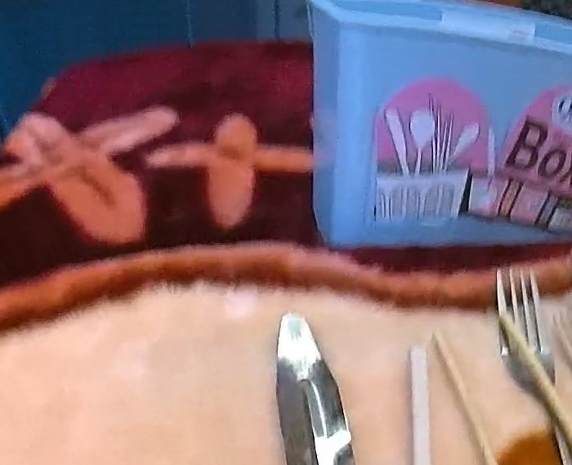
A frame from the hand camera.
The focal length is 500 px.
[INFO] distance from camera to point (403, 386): 0.173 m
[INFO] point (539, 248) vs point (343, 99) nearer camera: point (343, 99)
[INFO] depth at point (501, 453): 0.152 m
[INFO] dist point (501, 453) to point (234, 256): 0.138 m
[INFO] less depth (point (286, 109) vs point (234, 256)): point (234, 256)
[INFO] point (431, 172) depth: 0.218 m
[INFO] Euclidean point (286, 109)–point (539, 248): 0.194 m
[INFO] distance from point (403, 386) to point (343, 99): 0.114 m
